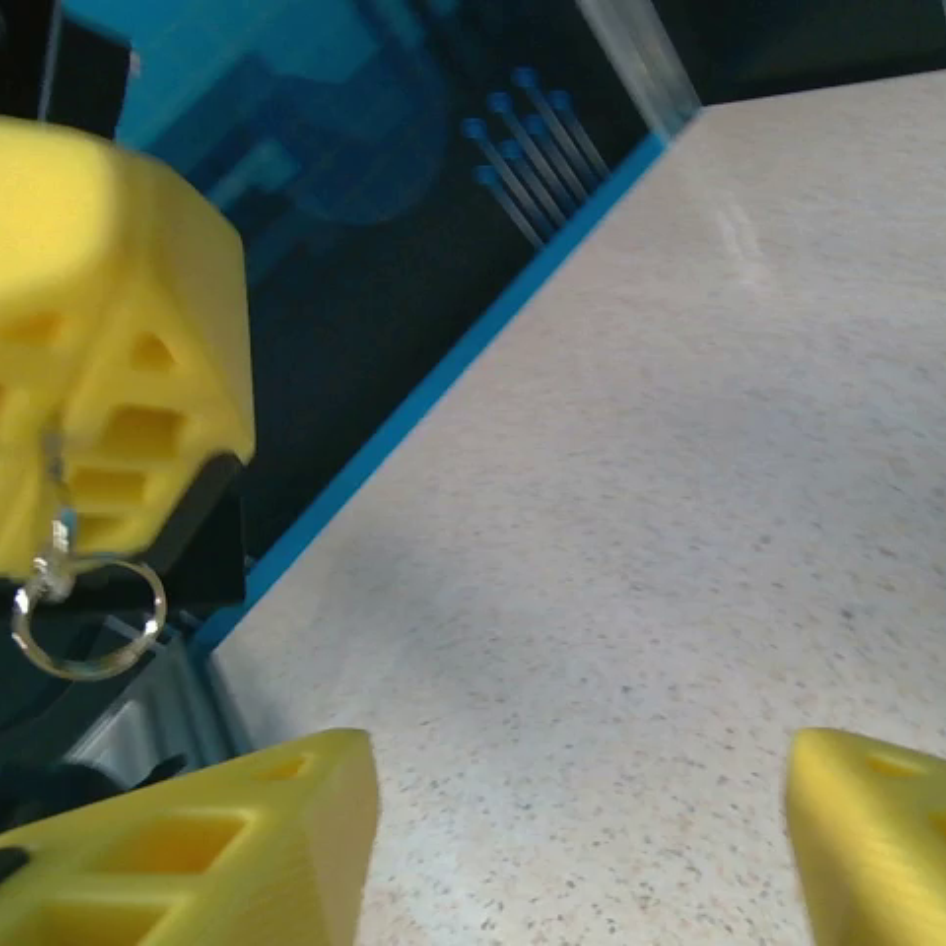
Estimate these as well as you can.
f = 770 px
What's the horizontal offset of the key located at [58, 517] from the tool tip in this view in cm?
Answer: 7.0 centimetres to the left.
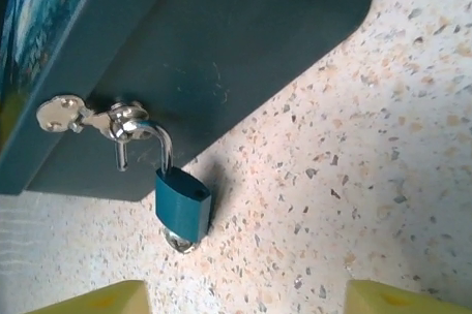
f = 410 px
What's the horizontal offset of the small silvery hasp located at [120, 120] from the tool tip in this view in cm?
Answer: 4.3 centimetres to the left.
